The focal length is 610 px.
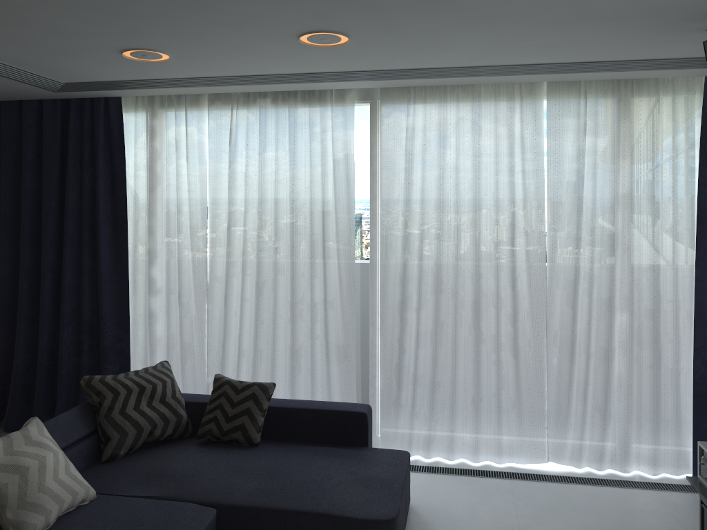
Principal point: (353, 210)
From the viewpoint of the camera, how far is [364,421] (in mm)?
3642

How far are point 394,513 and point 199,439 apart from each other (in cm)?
136

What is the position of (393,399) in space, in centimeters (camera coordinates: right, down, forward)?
(27, 130, 422)

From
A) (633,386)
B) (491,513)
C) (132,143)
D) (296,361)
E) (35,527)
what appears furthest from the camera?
(132,143)

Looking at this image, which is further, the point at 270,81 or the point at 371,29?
the point at 270,81

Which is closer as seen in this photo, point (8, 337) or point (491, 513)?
point (491, 513)

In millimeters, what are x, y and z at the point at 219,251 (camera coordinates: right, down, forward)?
(-993, 303, 4511)

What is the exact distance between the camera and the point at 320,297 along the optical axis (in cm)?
439

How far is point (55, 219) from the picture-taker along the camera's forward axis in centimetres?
464

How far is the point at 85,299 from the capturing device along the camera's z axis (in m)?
4.59

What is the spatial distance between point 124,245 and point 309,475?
232cm

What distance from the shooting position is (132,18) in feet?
8.91

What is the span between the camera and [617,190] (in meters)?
3.93

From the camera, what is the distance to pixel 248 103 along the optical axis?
14.6 ft

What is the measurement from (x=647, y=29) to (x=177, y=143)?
3168 mm

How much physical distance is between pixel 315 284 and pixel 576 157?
6.47 feet

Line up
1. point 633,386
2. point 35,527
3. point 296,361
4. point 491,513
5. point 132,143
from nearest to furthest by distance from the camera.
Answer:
point 35,527 → point 491,513 → point 633,386 → point 296,361 → point 132,143

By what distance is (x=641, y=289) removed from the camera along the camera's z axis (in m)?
3.97

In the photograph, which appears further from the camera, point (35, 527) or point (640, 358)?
point (640, 358)

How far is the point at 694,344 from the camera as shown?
3872 mm

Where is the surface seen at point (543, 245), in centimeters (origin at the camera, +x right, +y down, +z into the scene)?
(125, 23, 404)

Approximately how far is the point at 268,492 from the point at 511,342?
1890 mm

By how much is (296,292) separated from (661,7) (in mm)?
2864
